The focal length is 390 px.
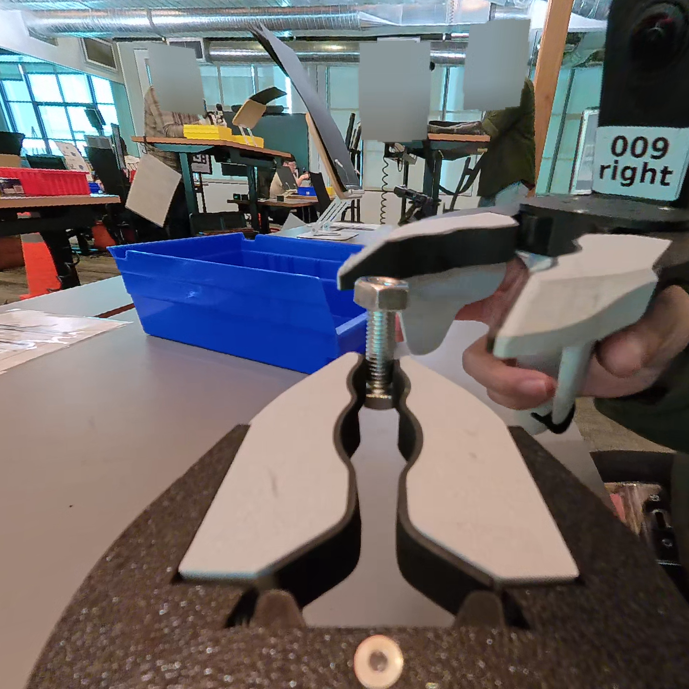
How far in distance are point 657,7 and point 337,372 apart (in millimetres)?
177

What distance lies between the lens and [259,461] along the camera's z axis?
83 millimetres

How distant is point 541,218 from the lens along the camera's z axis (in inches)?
6.84

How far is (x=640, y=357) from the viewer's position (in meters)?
0.14

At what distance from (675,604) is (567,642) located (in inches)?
0.74

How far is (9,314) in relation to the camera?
1.956 ft

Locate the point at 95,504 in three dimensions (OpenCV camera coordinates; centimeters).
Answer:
(-14.7, 9.8, 24.1)

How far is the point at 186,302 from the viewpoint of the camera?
0.45 metres

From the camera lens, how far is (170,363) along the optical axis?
17.31 inches

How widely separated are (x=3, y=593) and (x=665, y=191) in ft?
1.17

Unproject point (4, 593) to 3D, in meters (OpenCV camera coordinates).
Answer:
(-0.157, 0.118, 0.187)

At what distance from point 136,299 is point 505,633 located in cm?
52.8

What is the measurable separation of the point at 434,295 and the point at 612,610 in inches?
5.51

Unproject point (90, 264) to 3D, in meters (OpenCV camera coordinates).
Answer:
(-2.596, -0.769, 4.529)

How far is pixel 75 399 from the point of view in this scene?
14.36 inches

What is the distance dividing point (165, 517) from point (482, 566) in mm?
57

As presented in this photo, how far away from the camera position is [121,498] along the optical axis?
0.806 ft

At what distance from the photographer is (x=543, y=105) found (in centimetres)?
333.7
